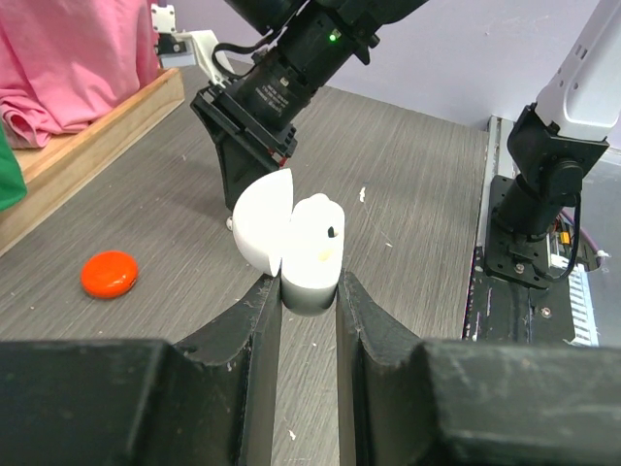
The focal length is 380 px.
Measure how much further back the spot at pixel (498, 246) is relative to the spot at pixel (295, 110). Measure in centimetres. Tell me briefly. 9.8 cm, approximately.
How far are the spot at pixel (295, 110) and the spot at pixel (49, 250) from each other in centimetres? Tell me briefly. roughly 28.6 cm
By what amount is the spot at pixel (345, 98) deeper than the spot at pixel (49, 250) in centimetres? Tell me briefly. Approximately 31.3 cm.
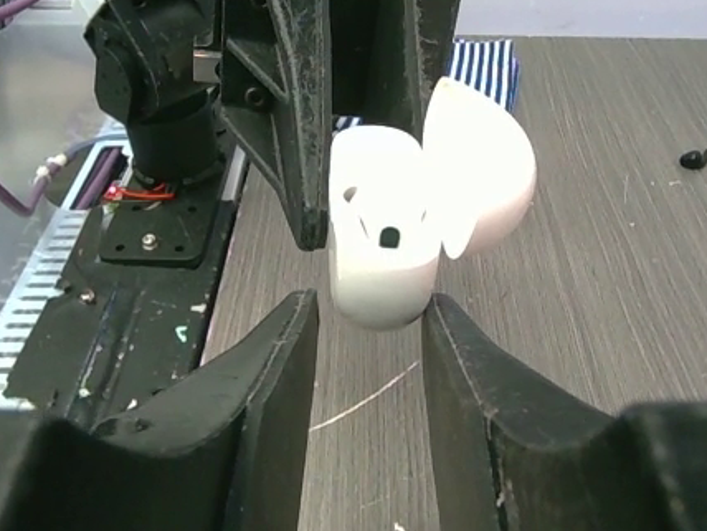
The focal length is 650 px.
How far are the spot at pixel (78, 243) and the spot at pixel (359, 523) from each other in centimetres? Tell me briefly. roughly 27.1 cm
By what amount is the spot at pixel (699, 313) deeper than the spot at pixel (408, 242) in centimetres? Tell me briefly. Approximately 28.2 cm.
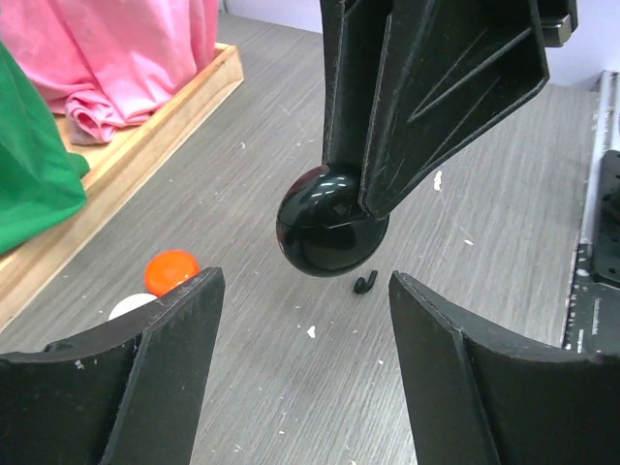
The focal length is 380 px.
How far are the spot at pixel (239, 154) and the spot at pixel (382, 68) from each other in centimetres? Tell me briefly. roughly 37.8 cm
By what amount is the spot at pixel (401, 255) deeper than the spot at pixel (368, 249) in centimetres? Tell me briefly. Approximately 21.8 cm.
